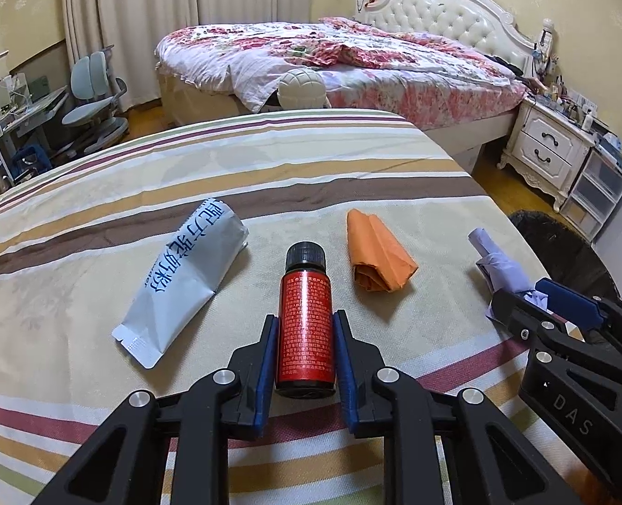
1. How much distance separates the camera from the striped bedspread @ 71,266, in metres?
0.147 metres.
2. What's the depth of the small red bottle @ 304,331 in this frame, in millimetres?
103 millimetres.
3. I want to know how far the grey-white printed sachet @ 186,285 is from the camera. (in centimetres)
12.6 centimetres.
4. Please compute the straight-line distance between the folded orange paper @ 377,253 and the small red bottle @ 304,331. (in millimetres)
57 millimetres.
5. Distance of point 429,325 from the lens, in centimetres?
13.3 centimetres.
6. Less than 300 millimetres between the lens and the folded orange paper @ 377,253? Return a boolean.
True
